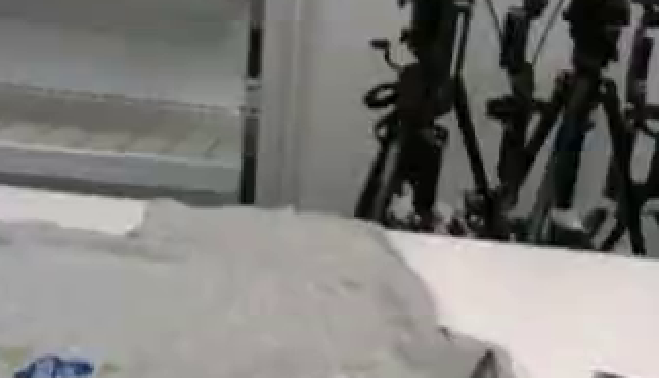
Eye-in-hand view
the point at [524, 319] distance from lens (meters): 0.425
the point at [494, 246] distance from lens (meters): 0.566
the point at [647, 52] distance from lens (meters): 1.176
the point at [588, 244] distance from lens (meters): 1.164
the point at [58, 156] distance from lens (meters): 0.972
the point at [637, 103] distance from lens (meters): 1.167
